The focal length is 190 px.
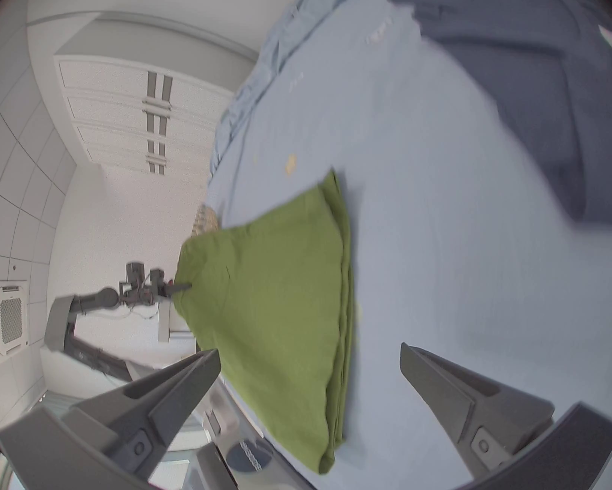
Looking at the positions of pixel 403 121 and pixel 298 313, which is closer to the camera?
pixel 403 121

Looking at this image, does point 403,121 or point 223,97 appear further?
point 223,97

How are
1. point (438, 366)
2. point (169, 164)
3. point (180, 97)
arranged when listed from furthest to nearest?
1. point (169, 164)
2. point (180, 97)
3. point (438, 366)

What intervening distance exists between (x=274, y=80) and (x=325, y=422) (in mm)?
796

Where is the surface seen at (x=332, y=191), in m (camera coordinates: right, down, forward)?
(0.026, -0.053, 0.188)

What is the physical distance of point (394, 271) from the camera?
132 millimetres

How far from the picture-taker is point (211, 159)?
1.088m

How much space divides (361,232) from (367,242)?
0.037 ft

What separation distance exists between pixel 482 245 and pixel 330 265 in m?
0.121

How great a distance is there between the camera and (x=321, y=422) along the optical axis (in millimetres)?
136

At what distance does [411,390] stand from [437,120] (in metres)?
0.195

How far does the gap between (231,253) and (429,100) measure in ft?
1.243

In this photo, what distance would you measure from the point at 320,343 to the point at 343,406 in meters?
0.060

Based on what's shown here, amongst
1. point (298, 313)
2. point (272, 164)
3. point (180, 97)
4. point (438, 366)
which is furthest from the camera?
point (180, 97)

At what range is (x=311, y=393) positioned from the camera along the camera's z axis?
15.6 cm

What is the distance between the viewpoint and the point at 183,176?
2107mm

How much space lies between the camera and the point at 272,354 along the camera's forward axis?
0.212 meters

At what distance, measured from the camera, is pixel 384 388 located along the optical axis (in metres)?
0.115

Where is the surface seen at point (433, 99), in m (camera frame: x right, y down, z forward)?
(0.104, -0.120, 0.120)

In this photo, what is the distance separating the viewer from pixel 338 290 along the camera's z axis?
0.539 feet

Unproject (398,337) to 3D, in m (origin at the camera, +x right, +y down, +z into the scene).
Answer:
(0.065, 0.063, 0.118)

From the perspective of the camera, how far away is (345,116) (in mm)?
206

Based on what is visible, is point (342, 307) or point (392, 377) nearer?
point (392, 377)
